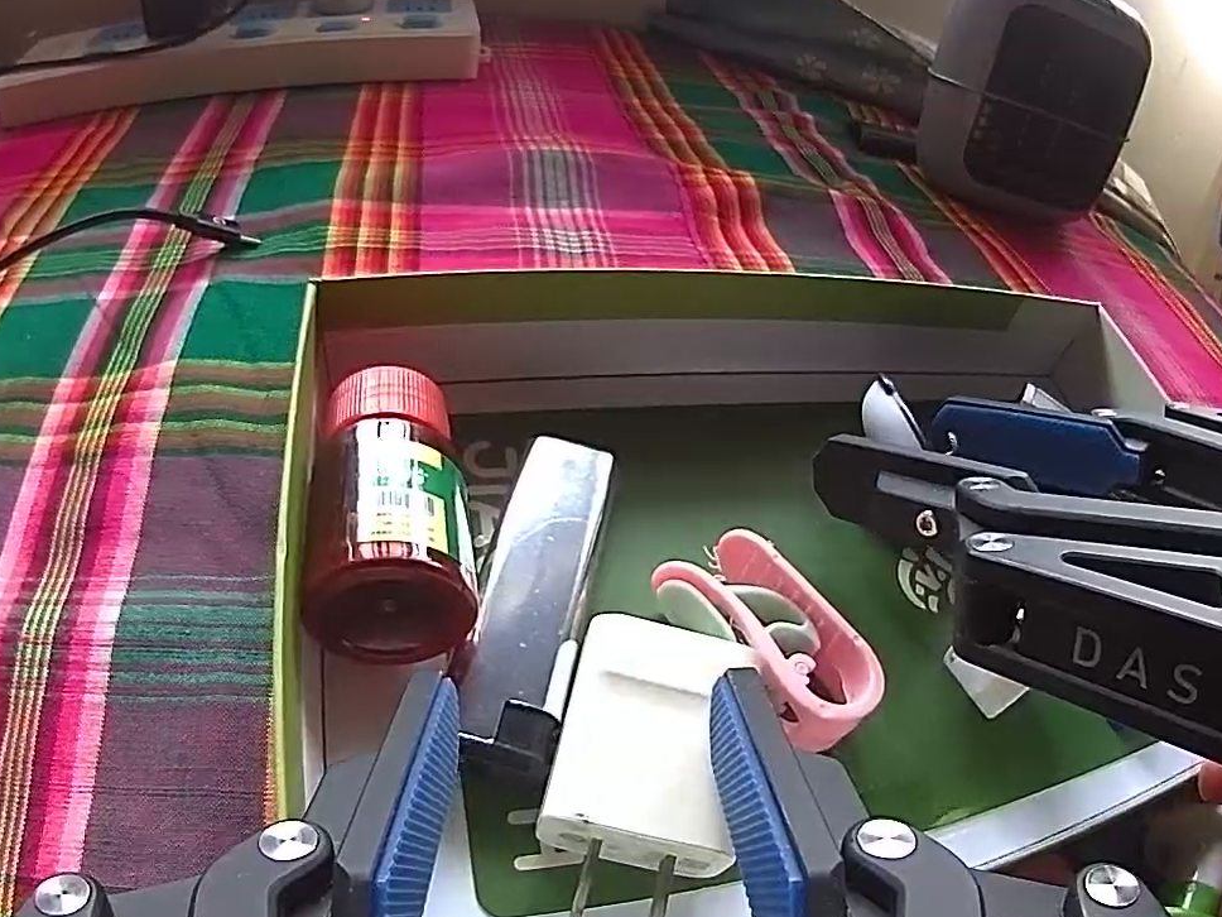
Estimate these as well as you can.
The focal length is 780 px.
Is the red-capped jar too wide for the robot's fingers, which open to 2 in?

no

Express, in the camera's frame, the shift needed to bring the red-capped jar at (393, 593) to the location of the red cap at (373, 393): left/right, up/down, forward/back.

0.4 in left, 1.5 in up and 1.0 in forward

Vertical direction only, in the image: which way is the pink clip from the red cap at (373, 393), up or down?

down

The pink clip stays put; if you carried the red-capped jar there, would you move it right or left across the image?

right

